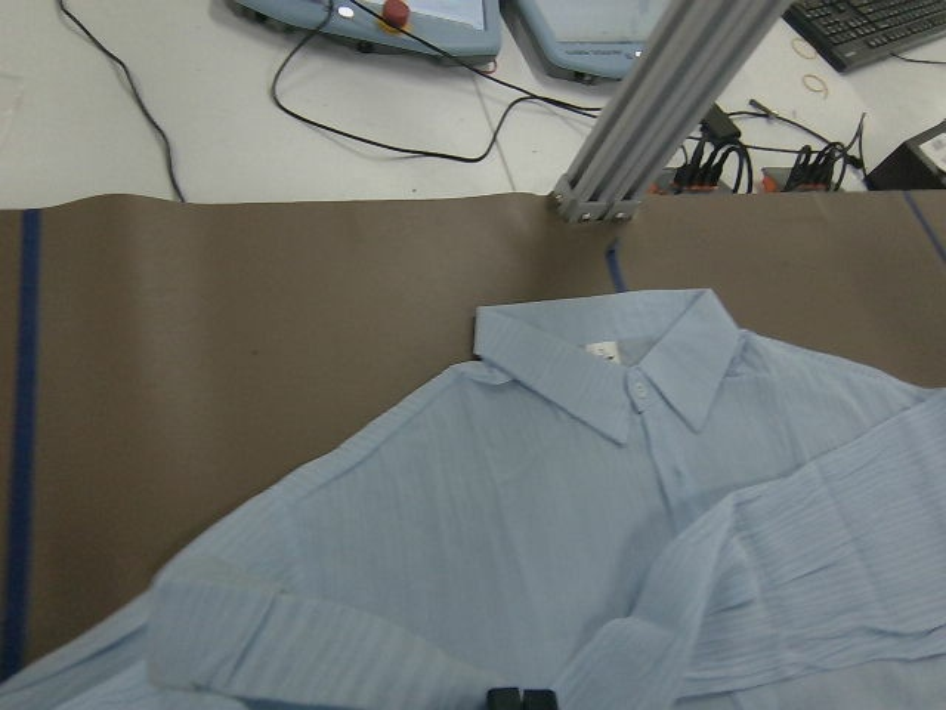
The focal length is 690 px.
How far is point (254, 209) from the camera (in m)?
0.47
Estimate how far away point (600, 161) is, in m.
0.50
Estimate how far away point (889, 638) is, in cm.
45.6
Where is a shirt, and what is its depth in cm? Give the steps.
Pixel: (438, 562)
Edge pixels: (369, 426), (566, 677)
Span in pixels = √((566 - 369)² + (677 - 426)²) = 319 px
Physical span ≈ 18.2 cm
Depth = focal length · physical span / span in pixels = 690 · 18.2 / 319 = 39.4 cm
